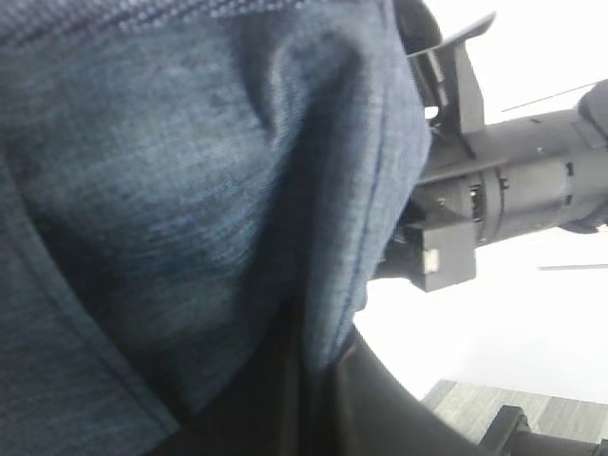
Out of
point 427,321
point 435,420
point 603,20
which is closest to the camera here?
point 435,420

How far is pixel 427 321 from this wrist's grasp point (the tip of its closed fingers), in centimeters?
43.0

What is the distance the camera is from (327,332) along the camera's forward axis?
0.320 ft

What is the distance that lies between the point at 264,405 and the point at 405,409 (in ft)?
0.072

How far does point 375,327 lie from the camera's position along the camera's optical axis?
18.23 inches

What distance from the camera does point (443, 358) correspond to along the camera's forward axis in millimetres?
527

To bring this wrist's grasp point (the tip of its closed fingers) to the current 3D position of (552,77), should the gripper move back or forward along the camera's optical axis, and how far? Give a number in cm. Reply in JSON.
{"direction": "forward", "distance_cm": 68.9}

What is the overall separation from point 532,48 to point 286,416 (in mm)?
871

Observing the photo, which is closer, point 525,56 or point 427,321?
point 427,321

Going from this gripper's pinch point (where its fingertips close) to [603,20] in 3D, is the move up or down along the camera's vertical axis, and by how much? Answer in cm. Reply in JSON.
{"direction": "up", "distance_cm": 33.8}

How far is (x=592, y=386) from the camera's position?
1.165m

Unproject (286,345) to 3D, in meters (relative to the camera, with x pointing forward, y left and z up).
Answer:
(0.093, 0.003, -0.027)

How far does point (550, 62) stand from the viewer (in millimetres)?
798

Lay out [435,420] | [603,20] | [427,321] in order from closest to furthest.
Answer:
[435,420], [427,321], [603,20]

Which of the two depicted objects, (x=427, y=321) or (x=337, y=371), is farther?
(x=427, y=321)

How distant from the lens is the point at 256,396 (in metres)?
0.076

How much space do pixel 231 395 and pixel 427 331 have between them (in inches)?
18.70

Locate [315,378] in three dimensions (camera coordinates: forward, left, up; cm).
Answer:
(9.2, -0.2, -3.2)

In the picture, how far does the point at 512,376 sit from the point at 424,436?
145.0 centimetres

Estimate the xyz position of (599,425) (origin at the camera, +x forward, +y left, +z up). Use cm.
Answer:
(114.1, -71.9, -51.7)

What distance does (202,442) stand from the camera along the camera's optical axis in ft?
0.208

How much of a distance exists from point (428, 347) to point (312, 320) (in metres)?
0.457

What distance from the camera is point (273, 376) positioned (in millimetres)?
82

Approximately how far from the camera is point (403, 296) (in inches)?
19.54

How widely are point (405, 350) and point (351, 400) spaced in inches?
17.22

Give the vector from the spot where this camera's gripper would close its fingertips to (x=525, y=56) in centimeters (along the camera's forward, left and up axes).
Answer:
(67.1, -37.0, 29.7)
